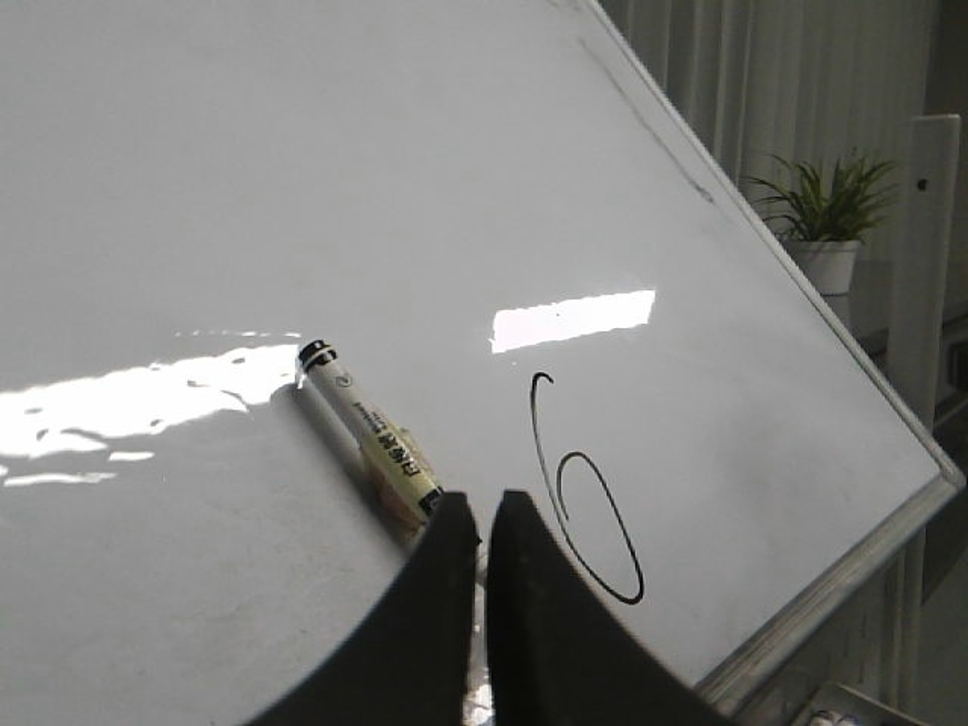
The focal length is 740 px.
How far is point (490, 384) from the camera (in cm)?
39.6
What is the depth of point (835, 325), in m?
0.671
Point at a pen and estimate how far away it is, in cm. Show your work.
Pixel: (390, 454)
Endpoints: (358, 439), (386, 417)
Size in pixels = sqrt((386 - 358)^2 + (439 - 417)^2) = 36 px
Real size ≈ 1.5 cm
Depth = focal length * real size / size in pixels = 740 * 1.5 / 36 = 30.8 cm
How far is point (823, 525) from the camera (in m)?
0.487
